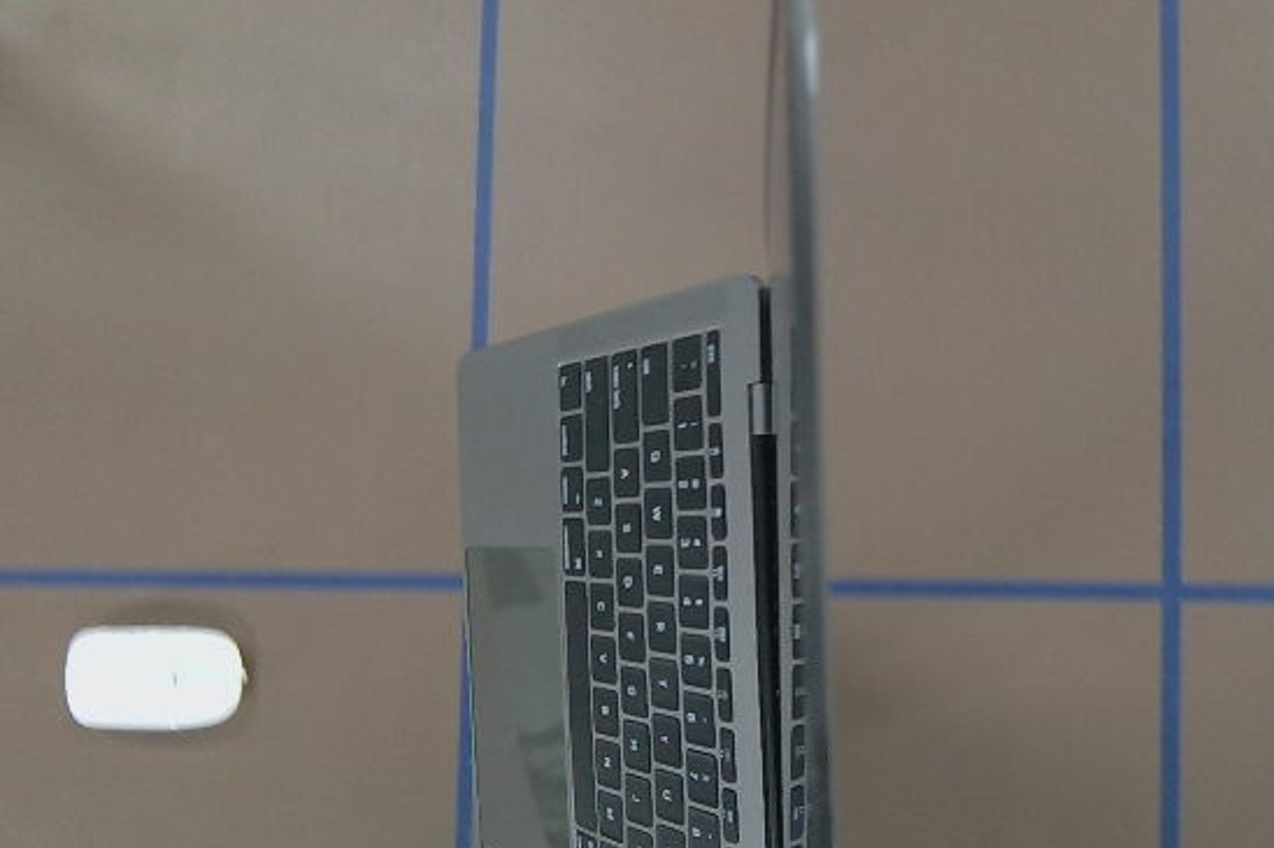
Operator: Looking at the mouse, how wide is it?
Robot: 0.065 m.
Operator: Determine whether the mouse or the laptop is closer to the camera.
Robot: The laptop.
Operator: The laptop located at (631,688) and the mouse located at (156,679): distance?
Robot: 0.487 m.
